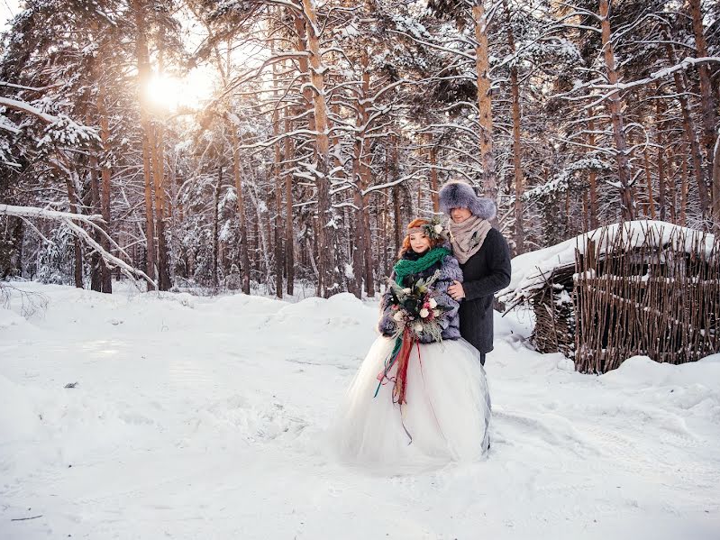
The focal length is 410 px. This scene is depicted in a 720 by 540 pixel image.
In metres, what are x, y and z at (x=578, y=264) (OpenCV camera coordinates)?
(3.30, -0.08, 6.13)

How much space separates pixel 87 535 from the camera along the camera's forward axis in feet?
6.85

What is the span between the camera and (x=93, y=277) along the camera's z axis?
664 inches

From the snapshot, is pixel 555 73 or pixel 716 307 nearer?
pixel 716 307

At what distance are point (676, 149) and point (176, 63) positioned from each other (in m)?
21.5

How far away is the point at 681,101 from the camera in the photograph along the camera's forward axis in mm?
14491

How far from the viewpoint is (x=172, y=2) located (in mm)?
13417

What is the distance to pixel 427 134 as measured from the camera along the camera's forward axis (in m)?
19.2

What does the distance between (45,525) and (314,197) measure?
17.4 m

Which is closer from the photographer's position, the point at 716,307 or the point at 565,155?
the point at 716,307

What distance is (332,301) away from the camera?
33.5ft

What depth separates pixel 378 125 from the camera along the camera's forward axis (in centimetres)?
1586

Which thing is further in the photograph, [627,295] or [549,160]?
[549,160]

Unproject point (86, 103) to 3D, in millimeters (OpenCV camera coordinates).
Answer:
(-8175, -4975, 12106)

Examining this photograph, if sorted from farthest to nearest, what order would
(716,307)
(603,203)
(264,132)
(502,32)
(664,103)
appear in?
(603,203) > (264,132) > (664,103) > (502,32) > (716,307)

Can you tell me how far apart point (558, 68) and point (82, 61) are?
1580 cm

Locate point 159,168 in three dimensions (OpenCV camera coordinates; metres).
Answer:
(-8.16, -4.15, 16.55)

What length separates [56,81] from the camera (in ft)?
44.5

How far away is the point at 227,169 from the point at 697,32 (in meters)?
22.5

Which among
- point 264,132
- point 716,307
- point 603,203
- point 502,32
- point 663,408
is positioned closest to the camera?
point 663,408

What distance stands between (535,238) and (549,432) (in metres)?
34.4

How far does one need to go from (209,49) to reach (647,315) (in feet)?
34.3

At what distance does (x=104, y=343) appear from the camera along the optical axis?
255 inches
